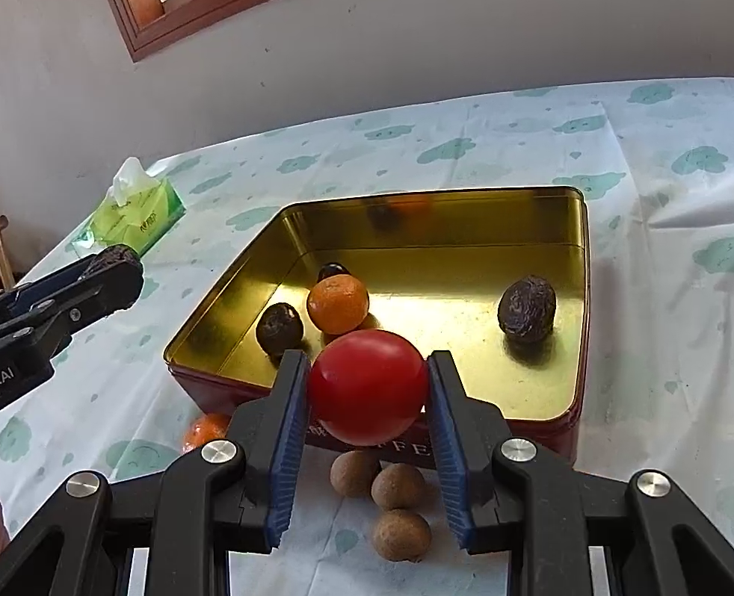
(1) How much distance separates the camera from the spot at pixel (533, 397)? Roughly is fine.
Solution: Its depth is about 23 centimeters.
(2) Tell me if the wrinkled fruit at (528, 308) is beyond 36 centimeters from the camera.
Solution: no
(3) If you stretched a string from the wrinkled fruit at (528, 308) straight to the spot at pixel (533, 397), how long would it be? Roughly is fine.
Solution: About 5 centimeters.
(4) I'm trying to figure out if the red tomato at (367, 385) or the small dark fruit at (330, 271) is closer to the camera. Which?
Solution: The red tomato is closer to the camera.
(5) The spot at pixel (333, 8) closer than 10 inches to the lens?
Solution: no
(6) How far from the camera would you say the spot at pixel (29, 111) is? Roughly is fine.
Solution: I'd say 114 centimeters.
